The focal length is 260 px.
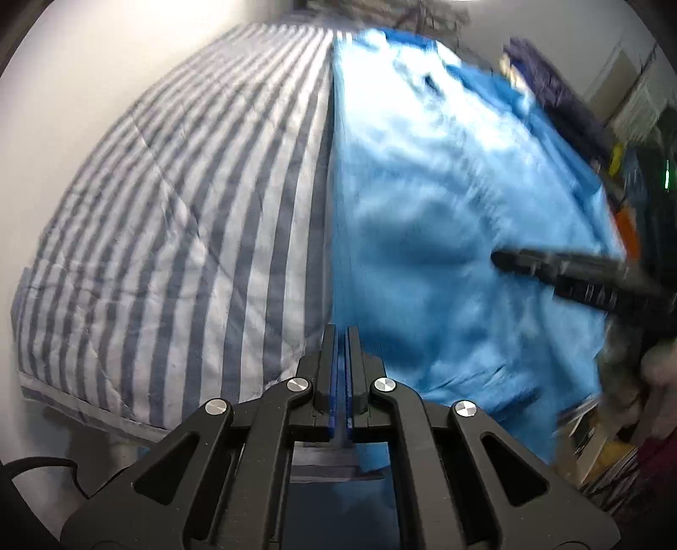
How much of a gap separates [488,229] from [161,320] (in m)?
0.25

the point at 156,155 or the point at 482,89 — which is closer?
the point at 156,155

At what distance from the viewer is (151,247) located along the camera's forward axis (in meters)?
0.14

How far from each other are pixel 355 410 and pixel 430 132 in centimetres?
27.4

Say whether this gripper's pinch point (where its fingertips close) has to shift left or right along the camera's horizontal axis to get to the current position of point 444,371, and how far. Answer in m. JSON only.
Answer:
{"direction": "right", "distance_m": 0.063}

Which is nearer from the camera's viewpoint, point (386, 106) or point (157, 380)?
point (157, 380)

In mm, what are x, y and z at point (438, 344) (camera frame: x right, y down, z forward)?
(60, 45, 145)

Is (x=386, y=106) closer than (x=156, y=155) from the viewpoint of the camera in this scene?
No

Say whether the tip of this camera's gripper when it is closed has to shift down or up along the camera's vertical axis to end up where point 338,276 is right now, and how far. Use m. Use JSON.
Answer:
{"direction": "up", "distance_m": 0.030}

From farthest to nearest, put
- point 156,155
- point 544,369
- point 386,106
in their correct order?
point 386,106
point 156,155
point 544,369

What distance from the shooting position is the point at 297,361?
13.5 cm

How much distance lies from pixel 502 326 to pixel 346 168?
0.16 metres

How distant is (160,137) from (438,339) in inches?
11.44

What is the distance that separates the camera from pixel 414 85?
302 millimetres

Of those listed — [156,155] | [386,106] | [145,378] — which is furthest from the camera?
[386,106]

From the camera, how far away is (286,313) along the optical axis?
145 mm

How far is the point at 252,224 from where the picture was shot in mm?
165

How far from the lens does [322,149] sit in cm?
20.9

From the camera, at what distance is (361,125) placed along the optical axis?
0.21 m

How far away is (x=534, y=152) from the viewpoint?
1.078 ft

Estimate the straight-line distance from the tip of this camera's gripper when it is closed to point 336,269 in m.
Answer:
0.04

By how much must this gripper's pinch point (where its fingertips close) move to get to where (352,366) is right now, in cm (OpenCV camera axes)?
(0.5, 0.0, -4.3)

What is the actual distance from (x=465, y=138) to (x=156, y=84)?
0.42 m

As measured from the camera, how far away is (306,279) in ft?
0.51

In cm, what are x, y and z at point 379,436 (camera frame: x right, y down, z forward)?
(1.2, 4.8, 6.3)

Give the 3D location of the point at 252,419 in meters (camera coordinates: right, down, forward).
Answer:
(-0.025, 0.044, 0.064)

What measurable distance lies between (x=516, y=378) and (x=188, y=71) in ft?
1.67
